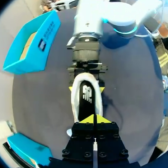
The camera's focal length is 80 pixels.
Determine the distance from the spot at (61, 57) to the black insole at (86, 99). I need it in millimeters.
232 mm
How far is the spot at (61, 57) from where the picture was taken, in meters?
0.341 m
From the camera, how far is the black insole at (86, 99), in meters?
0.255 m
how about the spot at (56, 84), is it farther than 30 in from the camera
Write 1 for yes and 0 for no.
0
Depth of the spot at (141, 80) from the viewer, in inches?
10.8 in
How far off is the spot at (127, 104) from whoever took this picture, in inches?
10.5 in
